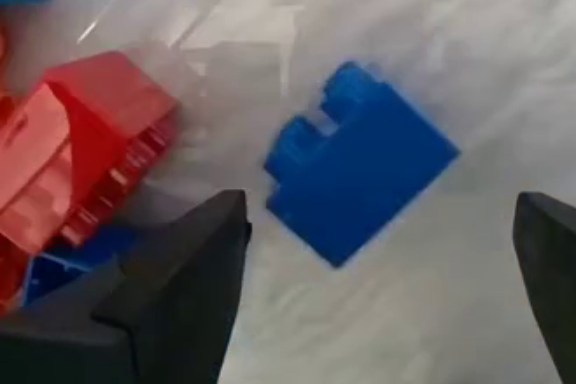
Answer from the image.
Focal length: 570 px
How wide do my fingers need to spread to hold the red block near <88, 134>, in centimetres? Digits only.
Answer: 2.5
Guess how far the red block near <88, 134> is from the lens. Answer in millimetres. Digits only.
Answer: 101
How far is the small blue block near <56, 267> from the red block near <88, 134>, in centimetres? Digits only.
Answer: 3.1
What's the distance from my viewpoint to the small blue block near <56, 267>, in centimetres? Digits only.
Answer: 11.3
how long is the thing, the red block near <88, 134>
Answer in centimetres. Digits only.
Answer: 4.4
